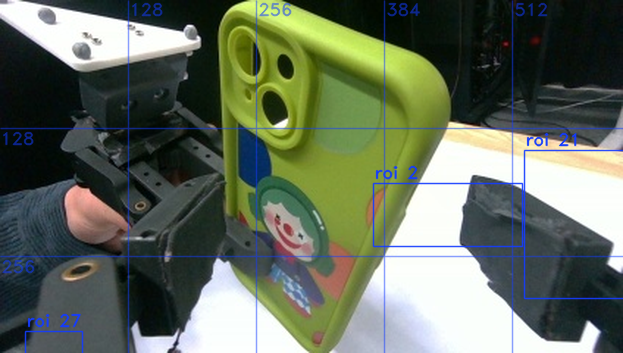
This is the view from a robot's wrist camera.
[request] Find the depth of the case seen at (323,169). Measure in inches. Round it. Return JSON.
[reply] {"estimate_in": 3}
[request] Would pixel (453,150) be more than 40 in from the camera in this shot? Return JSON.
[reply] {"estimate": false}
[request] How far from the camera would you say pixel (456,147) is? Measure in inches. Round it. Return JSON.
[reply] {"estimate_in": 18}
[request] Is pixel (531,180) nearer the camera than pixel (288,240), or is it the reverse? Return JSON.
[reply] {"estimate": "pixel (288,240)"}
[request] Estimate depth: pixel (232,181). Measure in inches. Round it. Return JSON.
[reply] {"estimate_in": 5}
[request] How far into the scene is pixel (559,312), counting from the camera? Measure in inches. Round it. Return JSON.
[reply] {"estimate_in": 3}
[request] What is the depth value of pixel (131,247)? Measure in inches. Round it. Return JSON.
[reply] {"estimate_in": 3}
